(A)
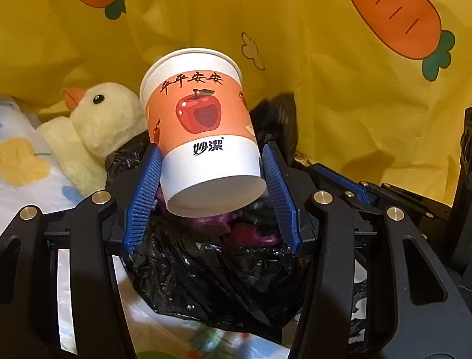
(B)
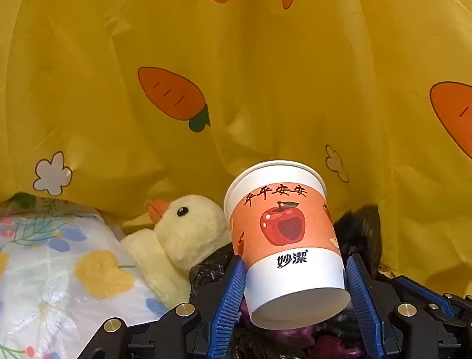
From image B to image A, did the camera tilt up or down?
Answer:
Down
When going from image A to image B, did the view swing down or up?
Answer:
Up
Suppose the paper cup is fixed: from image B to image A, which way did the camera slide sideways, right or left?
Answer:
Right
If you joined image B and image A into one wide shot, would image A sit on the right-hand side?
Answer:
Yes
